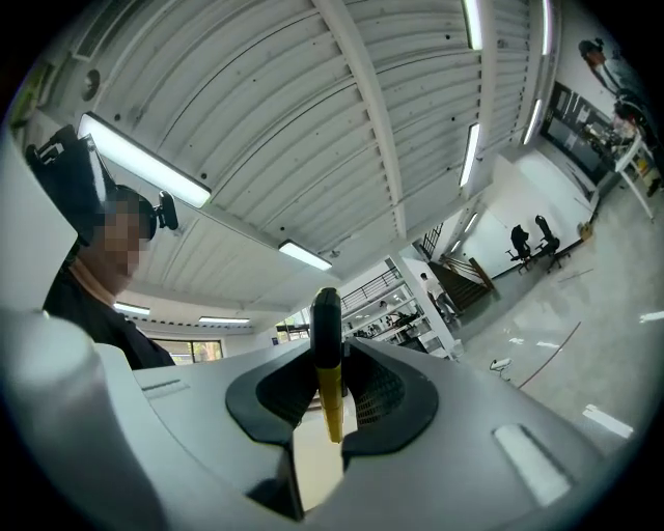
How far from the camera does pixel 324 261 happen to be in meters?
2.576

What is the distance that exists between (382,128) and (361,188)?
34.59 inches

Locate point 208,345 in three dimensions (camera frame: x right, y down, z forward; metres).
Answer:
(-3.744, 2.508, 3.613)

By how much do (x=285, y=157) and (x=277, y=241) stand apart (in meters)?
1.203

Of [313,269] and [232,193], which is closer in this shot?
[232,193]

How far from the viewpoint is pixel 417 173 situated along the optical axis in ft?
7.208

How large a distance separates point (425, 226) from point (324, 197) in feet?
9.450

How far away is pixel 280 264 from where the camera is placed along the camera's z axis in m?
2.788

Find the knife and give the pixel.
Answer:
(327,389)

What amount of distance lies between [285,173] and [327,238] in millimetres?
1380

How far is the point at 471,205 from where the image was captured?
3.634 m

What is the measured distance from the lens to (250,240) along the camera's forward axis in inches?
68.54

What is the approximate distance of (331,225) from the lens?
2.492 metres

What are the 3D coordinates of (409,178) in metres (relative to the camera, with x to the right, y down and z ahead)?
(1.227, -1.349, 2.239)

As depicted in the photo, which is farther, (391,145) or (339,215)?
(339,215)

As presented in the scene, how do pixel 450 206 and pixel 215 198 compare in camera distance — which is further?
pixel 450 206

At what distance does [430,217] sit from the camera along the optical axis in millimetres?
3536

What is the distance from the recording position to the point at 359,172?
184.7cm
